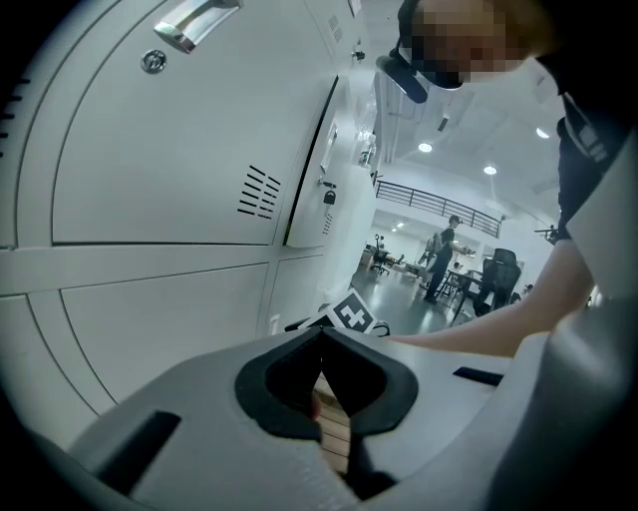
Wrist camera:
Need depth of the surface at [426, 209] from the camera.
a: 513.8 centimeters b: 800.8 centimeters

a

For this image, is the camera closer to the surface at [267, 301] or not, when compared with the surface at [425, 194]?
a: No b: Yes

b

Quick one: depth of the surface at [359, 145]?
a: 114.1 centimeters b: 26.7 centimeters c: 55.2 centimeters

c

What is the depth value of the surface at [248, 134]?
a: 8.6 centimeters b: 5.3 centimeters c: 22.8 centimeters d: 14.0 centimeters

d

